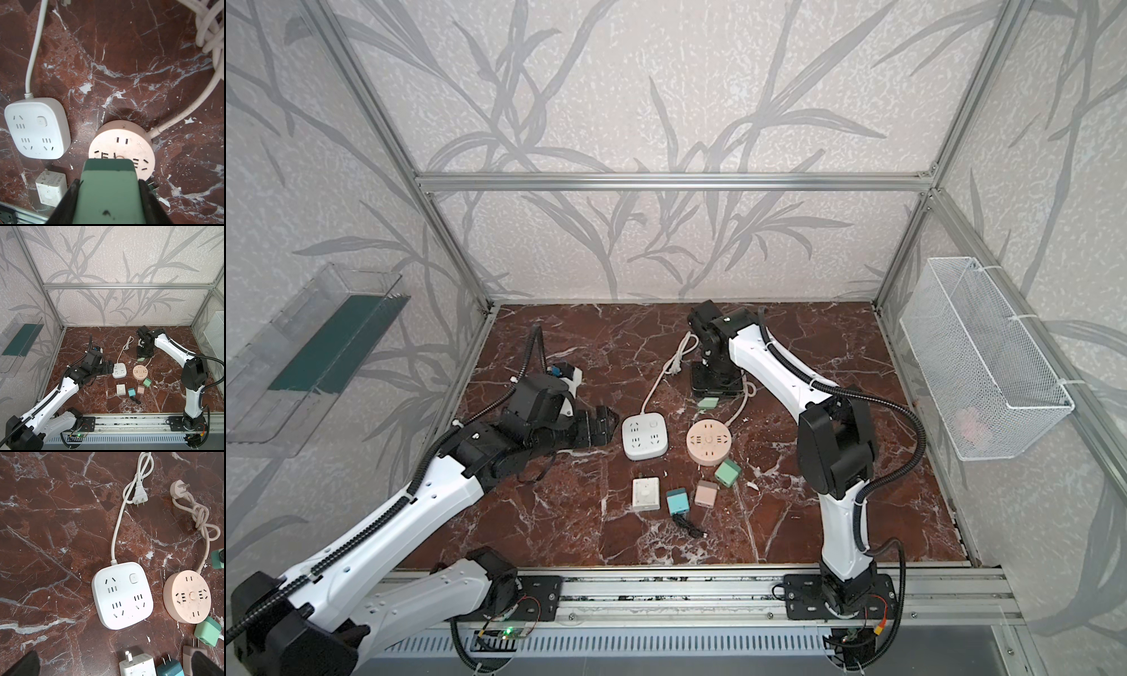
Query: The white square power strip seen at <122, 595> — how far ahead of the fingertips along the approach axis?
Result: 6.0 inches
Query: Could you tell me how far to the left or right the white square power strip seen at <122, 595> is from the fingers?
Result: right 0.5 inches
